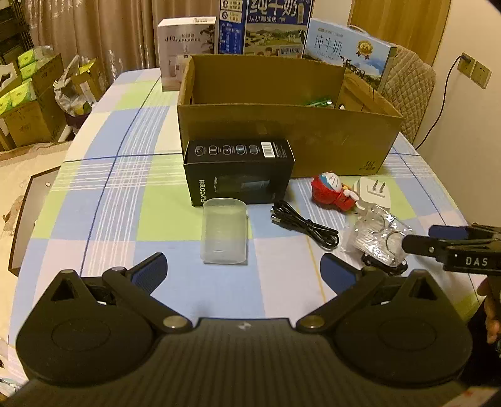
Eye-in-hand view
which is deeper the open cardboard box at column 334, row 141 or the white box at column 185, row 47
The white box
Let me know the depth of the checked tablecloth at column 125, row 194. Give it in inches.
12.4 in
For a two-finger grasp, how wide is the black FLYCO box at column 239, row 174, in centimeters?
7.8 cm
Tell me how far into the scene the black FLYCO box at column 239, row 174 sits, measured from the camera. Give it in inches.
10.8 in
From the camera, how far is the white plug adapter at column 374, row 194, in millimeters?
313 mm
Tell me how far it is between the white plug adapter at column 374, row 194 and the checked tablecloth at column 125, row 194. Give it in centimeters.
37.1 cm
